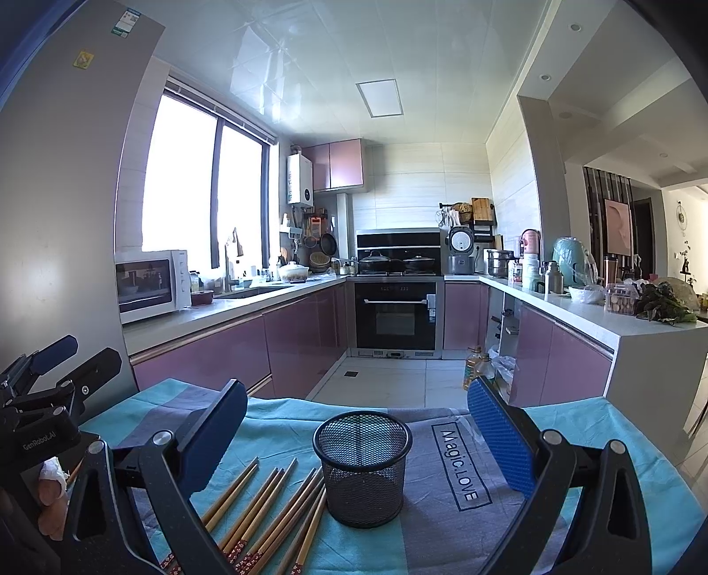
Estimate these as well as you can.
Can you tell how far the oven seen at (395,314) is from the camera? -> 2500 millimeters.
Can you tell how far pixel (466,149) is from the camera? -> 2491 millimeters.
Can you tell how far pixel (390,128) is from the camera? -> 2254 millimeters.
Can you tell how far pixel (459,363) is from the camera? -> 2325 millimeters.
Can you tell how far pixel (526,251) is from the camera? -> 1549 millimeters.
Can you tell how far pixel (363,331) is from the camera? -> 2602 millimeters.
